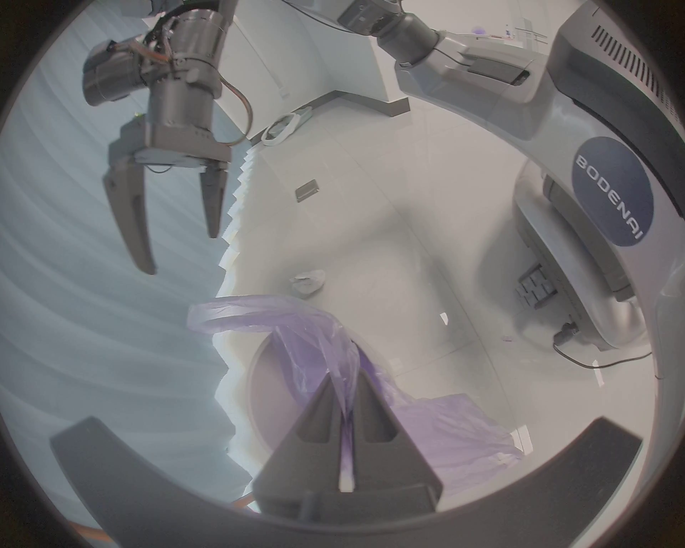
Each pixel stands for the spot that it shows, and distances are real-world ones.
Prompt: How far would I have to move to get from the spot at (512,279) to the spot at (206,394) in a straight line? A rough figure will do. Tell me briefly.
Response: Roughly 95 centimetres in a straight line.

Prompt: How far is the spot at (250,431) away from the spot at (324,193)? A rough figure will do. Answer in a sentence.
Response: I get 95 centimetres.

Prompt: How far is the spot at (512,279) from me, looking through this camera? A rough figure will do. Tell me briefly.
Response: 36 centimetres, roughly.

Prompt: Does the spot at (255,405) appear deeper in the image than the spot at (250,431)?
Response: Nope

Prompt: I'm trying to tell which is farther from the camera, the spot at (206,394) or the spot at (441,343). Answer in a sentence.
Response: The spot at (206,394) lies farther out.

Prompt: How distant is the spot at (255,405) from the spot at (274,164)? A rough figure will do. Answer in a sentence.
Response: They're about 130 centimetres apart.

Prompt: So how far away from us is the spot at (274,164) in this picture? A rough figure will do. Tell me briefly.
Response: Looks like 108 centimetres.

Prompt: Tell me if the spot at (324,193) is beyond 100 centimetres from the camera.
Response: Nope

